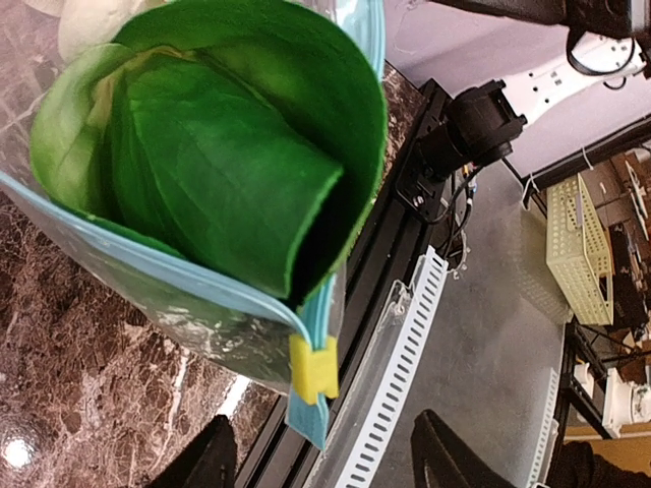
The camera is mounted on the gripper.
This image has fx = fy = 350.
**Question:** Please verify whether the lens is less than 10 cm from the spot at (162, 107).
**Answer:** yes

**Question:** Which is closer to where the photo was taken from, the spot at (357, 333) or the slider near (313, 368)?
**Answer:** the slider near (313, 368)

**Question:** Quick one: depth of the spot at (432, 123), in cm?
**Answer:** 49.2 cm

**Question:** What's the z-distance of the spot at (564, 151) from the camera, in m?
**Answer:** 0.532 m

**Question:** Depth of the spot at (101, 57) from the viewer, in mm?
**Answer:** 70 mm

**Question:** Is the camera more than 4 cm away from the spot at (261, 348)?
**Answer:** yes

